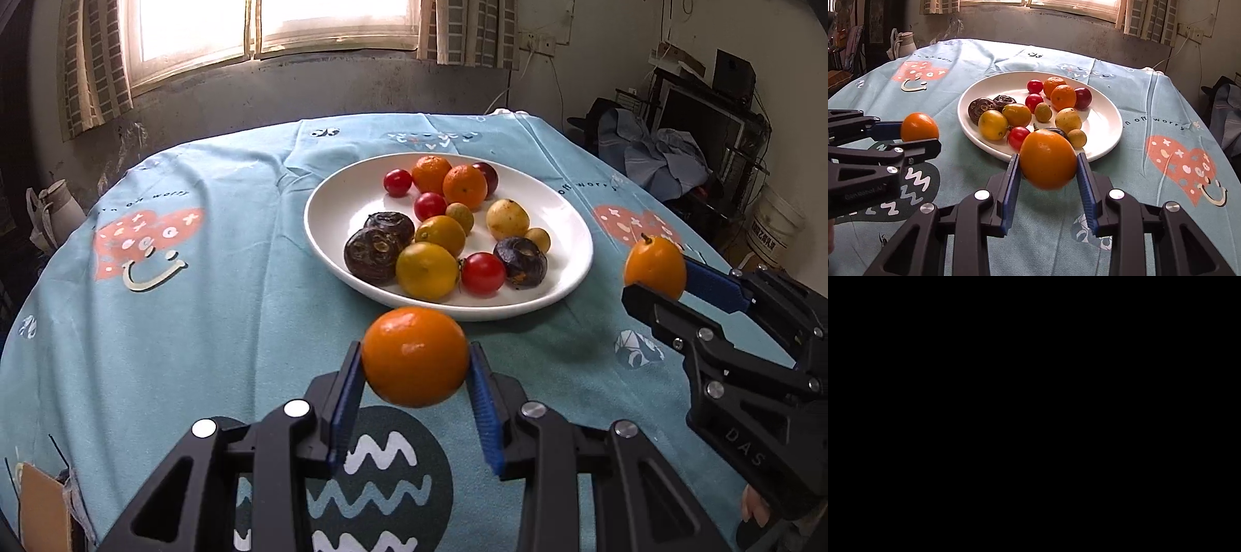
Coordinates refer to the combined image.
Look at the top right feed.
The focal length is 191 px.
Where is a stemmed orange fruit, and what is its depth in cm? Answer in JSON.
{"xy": [1049, 159], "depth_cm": 10.4}
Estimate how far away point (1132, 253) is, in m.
0.042
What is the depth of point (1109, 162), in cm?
23.8
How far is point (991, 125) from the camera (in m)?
0.228
